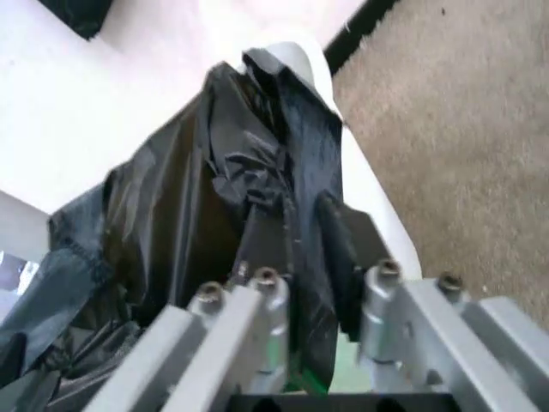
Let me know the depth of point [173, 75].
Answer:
~585 millimetres
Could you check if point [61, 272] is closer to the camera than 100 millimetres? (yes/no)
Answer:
No
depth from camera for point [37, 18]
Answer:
~495 millimetres
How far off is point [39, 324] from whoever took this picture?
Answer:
~210 millimetres
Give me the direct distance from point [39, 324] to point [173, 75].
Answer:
~466 millimetres
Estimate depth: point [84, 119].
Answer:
~611 millimetres
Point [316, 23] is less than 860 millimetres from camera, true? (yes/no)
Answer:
Yes
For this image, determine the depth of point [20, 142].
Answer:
~618 millimetres
